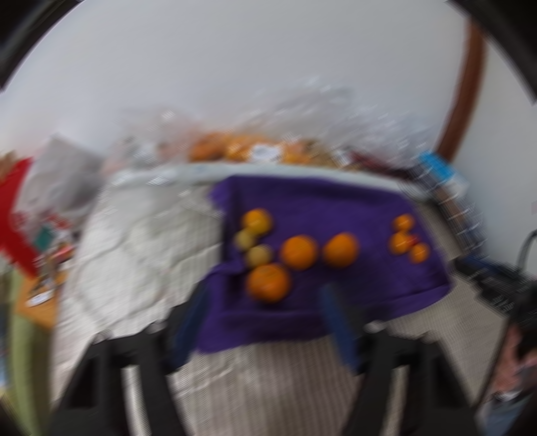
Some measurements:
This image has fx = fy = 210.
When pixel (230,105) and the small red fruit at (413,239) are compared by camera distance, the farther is pixel (230,105).
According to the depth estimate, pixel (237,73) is 321 millimetres from the camera.
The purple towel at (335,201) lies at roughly 325 millimetres from the camera.
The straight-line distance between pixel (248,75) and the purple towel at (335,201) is 304 millimetres.
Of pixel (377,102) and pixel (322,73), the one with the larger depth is pixel (377,102).
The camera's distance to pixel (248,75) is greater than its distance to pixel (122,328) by 159 millimetres.
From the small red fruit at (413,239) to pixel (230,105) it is 429 millimetres.
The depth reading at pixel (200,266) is 235 millimetres.
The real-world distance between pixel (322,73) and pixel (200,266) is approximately 448 millimetres.
